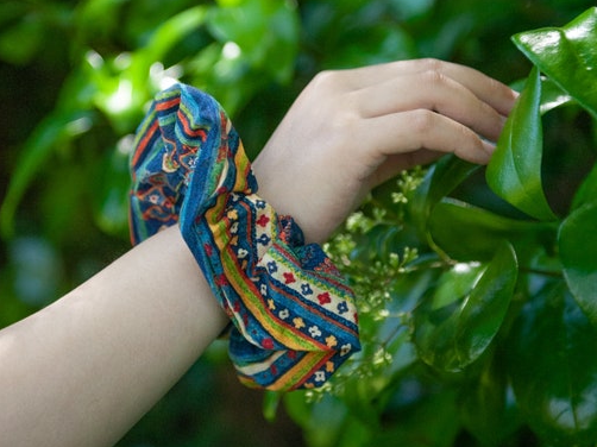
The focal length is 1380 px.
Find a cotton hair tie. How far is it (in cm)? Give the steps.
Pixel: (242, 244)
Opposite edges: (151, 106), (325, 379)
Size in pixels = sqrt((325 - 151)^2 + (379 - 106)^2) = 324 px
Actual size ≈ 12.8 cm
Depth = focal length * actual size / size in pixels = 1380 * 12.8 / 324 = 54.5 cm
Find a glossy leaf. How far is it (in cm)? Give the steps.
Pixel: (522, 156)
Opposite edges: (520, 209), (533, 69)
Size in pixels = sqrt((533 - 520)^2 + (209 - 69)^2) = 141 px
Actual size ≈ 5.2 cm
Depth = focal length * actual size / size in pixels = 1380 * 5.2 / 141 = 50.9 cm
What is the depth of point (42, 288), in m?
1.151
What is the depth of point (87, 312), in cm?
53.8
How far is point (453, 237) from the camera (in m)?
0.570
